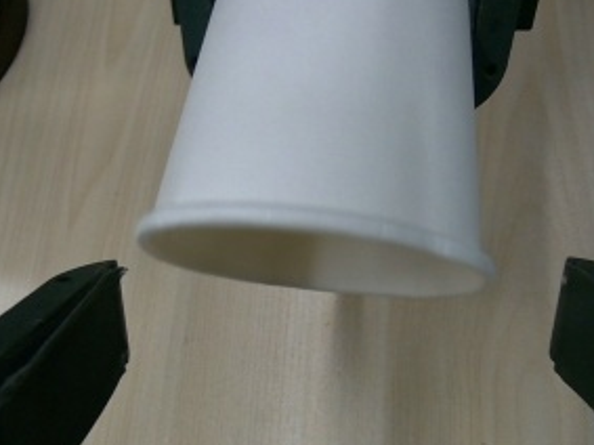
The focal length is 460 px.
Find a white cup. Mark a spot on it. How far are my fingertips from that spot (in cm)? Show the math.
Where the fingertips would meet: pixel (343, 267), depth: about 11.2 cm
White cup: pixel (320, 196), depth: about 6.9 cm
Forward = object depth - fingertip depth = 6.9 - 11.2 = -4.3 cm
Right of the fingertips: about -0.8 cm
Down from the fingertips: about -1.3 cm
Straight-line distance = sqrt(forward^2 + right^2 + down^2) = sqrt((-4.3)^2 + (-0.8)^2 + (-1.3)^2) = 4.6 cm
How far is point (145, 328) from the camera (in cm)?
18.9
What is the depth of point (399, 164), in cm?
7.3
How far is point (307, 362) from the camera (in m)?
0.17
